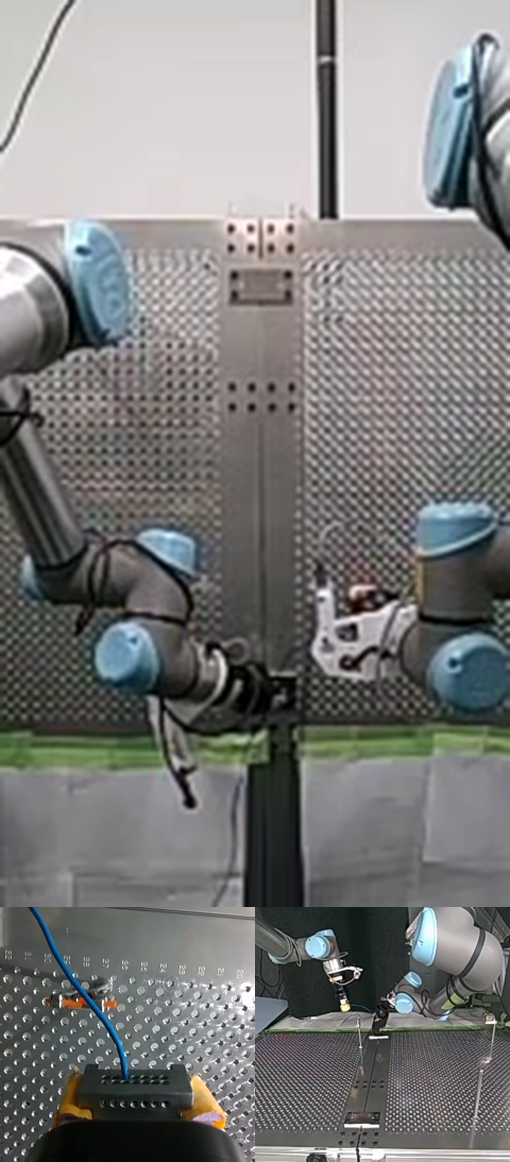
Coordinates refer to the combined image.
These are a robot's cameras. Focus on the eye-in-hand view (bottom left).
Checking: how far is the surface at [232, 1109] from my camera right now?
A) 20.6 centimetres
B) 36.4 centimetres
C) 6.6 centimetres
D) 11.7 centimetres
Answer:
B)
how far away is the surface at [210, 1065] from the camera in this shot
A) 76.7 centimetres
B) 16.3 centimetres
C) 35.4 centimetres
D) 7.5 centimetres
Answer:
C)
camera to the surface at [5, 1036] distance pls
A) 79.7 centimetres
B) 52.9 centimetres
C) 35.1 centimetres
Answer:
C)
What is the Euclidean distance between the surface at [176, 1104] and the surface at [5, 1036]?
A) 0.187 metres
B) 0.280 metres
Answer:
B)
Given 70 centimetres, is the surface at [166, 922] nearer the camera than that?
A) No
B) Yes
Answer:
B)
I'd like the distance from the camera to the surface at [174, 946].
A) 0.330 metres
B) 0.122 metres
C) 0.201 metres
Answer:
A)
